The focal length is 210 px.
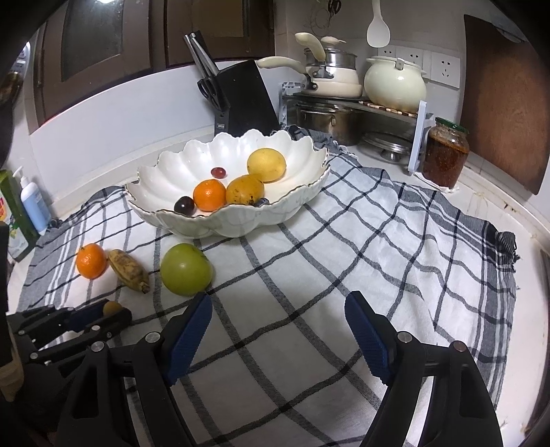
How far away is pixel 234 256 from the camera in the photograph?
0.226m

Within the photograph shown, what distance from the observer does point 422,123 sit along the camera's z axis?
11.67 inches

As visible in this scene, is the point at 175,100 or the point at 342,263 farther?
the point at 175,100

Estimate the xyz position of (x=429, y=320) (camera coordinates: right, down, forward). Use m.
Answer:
(0.137, 0.075, 0.144)

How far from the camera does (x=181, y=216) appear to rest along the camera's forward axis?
6.80 inches

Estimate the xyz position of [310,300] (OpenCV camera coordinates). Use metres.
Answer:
(0.029, 0.057, 0.182)

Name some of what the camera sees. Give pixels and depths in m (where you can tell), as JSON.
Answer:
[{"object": "pump bottle", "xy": [32, 203]}, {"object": "black knife block", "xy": [245, 102], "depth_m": 0.419}, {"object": "pale counter", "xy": [481, 192]}]

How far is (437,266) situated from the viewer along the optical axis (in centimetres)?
19.1

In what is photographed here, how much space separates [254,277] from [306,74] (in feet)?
1.671

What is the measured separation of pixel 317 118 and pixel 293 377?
1.764ft

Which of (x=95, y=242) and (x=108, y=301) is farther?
(x=95, y=242)

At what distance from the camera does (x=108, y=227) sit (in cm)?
27.8

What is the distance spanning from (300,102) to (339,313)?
0.548m

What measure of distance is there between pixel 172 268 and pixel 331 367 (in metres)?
0.151

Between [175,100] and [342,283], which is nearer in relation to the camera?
[342,283]

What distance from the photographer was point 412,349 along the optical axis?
60 millimetres

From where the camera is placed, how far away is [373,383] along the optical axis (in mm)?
119

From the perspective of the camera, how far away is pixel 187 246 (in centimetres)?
17.7
